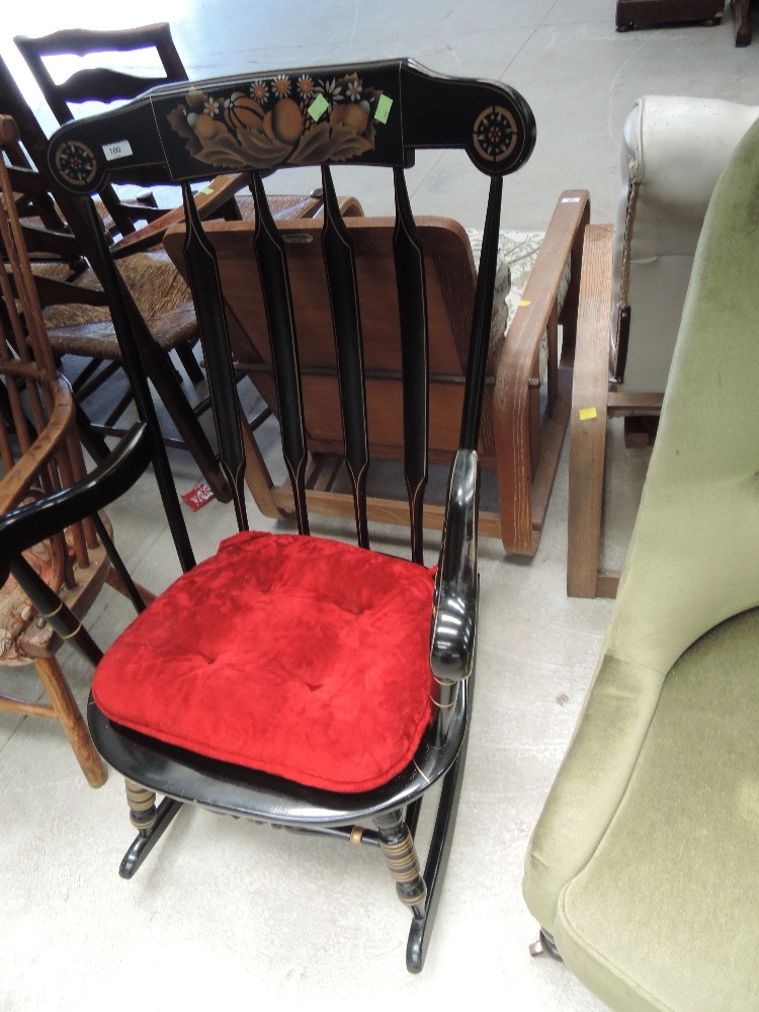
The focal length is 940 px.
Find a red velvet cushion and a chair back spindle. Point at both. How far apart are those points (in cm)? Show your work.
Red velvet cushion: pixel (283, 661), depth ~ 116.3 cm
Chair back spindle: pixel (411, 356), depth ~ 119.6 cm
Difference in the image plane ~ 41.4 cm
Depth difference = 119.6 - 116.3 = 3.3 cm
Total distance = sqrt(difference in the image plane**2 + depth difference**2) = sqrt(41.4**2 + 3.3**2) = 41.5 cm
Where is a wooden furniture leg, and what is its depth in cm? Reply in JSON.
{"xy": [588, 419], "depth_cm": 145.2}
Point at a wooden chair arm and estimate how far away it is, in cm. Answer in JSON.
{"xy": [526, 372], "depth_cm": 145.7}
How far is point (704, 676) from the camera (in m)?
1.076
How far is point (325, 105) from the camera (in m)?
1.086
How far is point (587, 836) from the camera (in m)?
0.962
